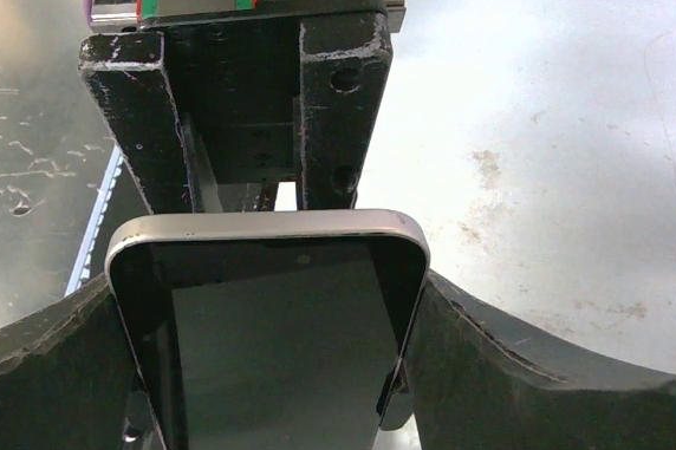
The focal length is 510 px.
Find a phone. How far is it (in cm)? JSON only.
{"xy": [267, 298], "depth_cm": 11.6}
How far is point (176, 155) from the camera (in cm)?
14.0
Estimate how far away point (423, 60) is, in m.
0.46
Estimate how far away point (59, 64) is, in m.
0.47
